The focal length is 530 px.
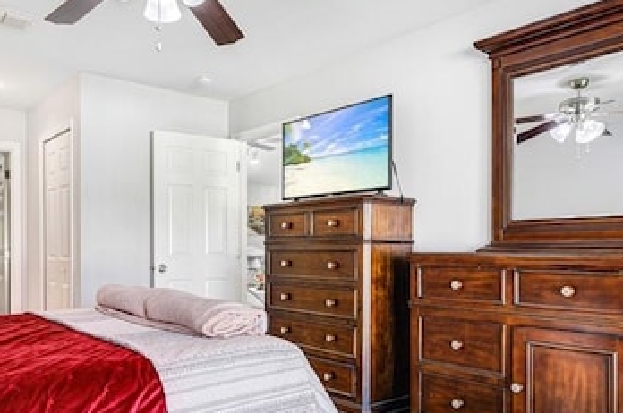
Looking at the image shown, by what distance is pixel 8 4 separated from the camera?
3021 millimetres

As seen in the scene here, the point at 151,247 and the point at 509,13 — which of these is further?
the point at 151,247

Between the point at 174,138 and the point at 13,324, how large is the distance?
2.66 m

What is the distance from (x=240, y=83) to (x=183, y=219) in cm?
126

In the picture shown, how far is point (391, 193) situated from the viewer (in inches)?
142

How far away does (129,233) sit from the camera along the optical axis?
4.29 meters

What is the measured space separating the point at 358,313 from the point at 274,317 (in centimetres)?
81

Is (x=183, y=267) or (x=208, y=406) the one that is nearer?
(x=208, y=406)

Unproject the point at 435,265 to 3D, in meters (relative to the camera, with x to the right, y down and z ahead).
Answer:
(0.62, 0.31, 2.72)

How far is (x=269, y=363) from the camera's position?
1630 mm

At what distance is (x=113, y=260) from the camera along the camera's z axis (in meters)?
4.21

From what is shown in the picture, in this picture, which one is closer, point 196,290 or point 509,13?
point 509,13

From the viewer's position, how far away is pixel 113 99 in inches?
170

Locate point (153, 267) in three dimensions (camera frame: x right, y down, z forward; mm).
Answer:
(-1331, 517, 4311)

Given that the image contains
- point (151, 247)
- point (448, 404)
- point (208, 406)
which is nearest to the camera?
point (208, 406)

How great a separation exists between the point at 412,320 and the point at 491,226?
0.71m

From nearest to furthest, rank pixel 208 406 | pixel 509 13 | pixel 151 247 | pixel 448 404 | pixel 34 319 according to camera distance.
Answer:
pixel 208 406 < pixel 34 319 < pixel 448 404 < pixel 509 13 < pixel 151 247

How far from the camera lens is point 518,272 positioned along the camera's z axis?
2.42 m

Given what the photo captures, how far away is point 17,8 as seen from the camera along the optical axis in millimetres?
3073

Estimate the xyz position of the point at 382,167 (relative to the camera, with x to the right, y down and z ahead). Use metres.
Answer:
(0.45, -0.24, 3.49)

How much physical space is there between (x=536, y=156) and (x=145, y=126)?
3088 millimetres

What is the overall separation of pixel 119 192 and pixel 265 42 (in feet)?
5.66

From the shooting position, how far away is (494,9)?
315 cm
